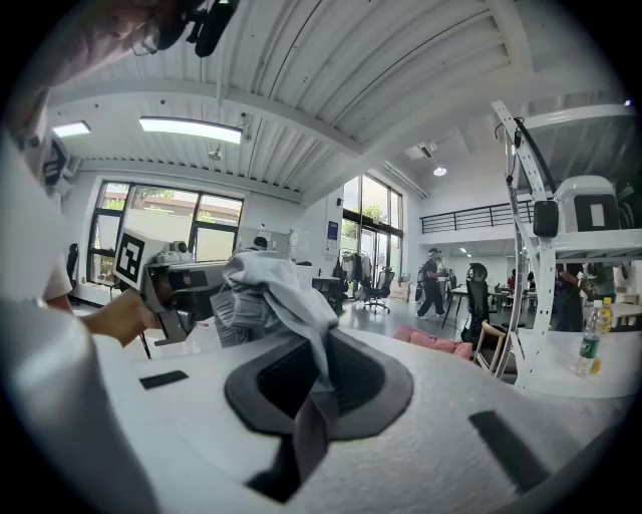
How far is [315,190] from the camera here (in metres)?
2.698

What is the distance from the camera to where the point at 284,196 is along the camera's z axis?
3097 mm

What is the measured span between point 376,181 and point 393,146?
452.1 centimetres

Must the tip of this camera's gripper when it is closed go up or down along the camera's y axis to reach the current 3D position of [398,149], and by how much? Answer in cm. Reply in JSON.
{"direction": "up", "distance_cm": 116.5}

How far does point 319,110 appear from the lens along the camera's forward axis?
1273 mm

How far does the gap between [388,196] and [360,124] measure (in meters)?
4.967

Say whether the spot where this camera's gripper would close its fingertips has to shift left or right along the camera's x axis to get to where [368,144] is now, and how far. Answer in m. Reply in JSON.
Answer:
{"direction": "right", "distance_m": 0.557}

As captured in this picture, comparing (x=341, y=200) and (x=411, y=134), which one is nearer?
(x=411, y=134)

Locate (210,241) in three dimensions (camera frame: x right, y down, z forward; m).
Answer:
(-2.301, -0.179, 2.630)

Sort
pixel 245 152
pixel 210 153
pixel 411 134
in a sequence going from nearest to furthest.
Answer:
pixel 411 134 < pixel 210 153 < pixel 245 152

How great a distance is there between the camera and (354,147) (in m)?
1.618

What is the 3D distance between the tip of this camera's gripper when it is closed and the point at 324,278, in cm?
313.6

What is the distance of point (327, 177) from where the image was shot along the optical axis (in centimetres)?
233.8

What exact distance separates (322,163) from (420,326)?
3.470 metres

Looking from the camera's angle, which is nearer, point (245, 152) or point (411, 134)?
point (411, 134)

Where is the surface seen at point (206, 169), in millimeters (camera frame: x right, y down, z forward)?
(-2240, -1549, 2231)

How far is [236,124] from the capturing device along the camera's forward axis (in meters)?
1.333

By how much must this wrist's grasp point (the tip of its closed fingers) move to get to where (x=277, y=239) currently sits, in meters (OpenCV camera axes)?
(-0.833, -0.251, 2.560)

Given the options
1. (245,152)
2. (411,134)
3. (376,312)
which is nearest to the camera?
(411,134)

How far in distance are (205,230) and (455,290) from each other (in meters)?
4.992

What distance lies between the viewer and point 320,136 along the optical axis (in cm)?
141.8

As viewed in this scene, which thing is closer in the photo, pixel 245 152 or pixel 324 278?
pixel 245 152

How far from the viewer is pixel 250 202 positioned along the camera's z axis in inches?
111.35

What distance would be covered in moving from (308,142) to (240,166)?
139.7 cm

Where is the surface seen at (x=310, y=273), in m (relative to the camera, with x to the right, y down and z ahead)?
(-0.252, 0.453, 2.882)

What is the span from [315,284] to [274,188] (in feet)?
7.475

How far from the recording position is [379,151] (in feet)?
4.819
